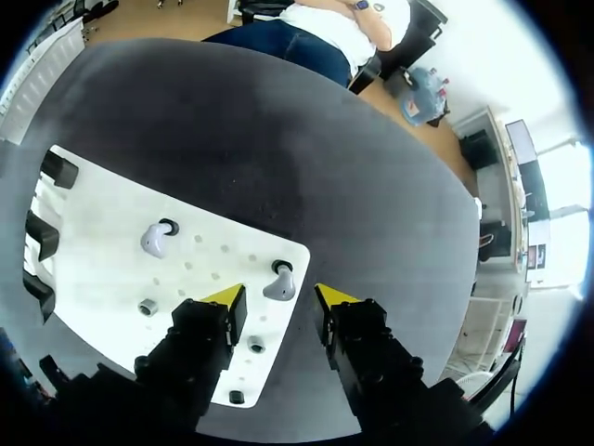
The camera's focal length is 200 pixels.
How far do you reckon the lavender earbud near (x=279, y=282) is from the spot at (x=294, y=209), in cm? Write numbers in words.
Six centimetres.
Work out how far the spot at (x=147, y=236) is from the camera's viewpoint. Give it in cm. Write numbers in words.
Eight centimetres.
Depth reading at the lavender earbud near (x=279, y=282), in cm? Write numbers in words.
Ten centimetres.
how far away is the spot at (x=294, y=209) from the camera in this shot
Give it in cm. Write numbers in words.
Fifteen centimetres.
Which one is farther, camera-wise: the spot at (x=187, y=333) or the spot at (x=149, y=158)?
The spot at (x=149, y=158).
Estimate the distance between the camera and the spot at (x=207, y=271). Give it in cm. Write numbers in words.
Twelve centimetres.
